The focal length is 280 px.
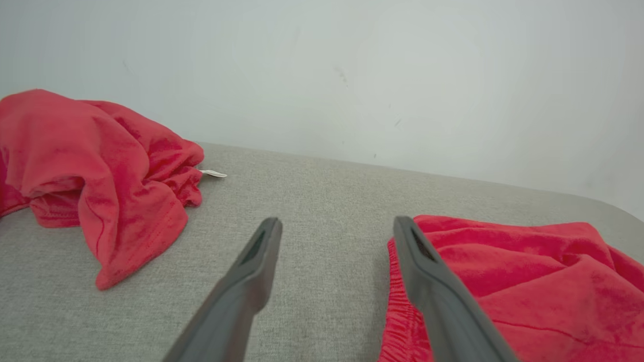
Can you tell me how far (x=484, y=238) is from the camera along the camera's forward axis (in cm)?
20.4

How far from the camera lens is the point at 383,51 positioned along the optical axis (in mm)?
577

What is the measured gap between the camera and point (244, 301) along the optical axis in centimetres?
7.0

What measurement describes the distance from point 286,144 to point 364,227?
1.412 ft

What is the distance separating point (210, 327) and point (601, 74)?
0.998m

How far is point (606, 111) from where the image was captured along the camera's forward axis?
0.724 meters

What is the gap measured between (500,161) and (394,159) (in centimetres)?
31.8

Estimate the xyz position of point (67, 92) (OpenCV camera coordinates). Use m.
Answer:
(-0.494, -0.172, 0.544)

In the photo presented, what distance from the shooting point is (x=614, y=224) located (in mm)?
443

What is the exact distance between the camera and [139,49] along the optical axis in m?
0.523

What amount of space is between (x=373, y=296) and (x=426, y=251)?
0.437ft

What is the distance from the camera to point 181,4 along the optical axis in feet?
1.617

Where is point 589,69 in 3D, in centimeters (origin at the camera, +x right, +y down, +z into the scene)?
(66.4, -27.8, 65.4)

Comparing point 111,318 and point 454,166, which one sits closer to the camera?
point 111,318

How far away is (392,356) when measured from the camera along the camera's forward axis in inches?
5.50

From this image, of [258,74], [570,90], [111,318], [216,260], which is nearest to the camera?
[111,318]

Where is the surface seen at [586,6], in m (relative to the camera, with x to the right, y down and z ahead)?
(0.588, -0.389, 0.577)

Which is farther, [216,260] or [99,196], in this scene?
[216,260]

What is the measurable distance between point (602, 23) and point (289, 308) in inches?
35.74

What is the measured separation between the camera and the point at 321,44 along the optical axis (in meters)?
0.555

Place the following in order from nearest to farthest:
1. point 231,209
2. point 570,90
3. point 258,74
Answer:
point 231,209 < point 258,74 < point 570,90

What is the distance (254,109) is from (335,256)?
459 millimetres

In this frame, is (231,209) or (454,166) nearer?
(231,209)
